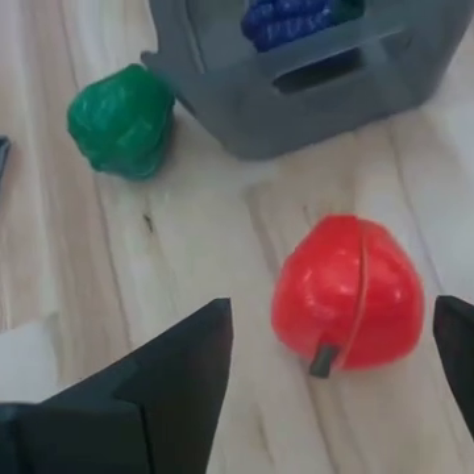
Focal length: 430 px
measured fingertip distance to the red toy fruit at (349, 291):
4 centimeters
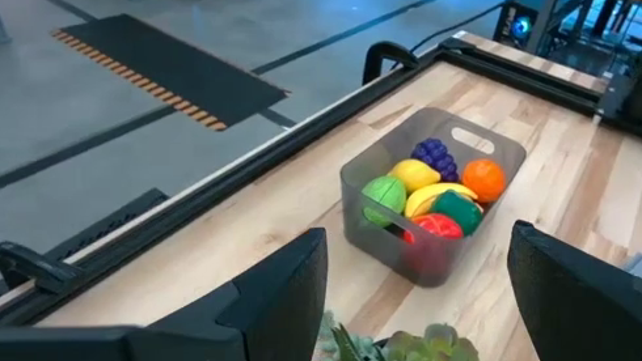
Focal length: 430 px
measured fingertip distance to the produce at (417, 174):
38 centimeters
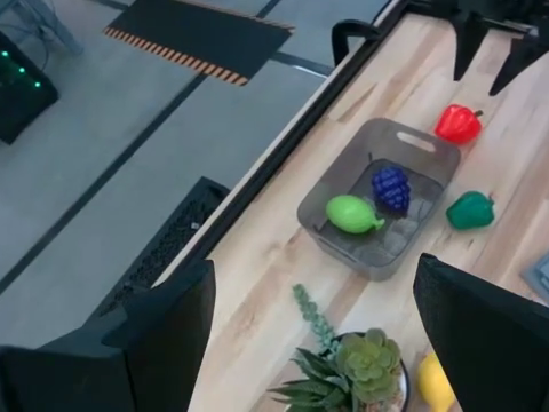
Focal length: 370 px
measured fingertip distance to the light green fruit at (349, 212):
40 centimeters
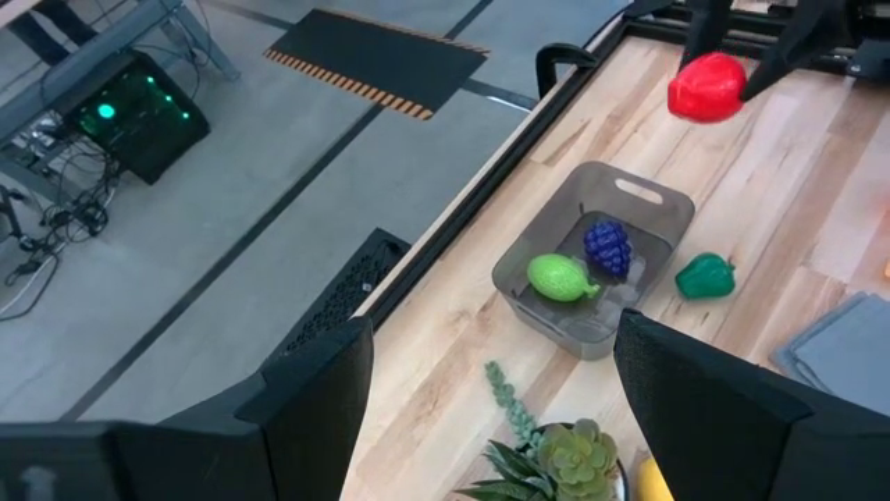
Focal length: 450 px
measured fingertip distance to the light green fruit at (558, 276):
40 centimeters
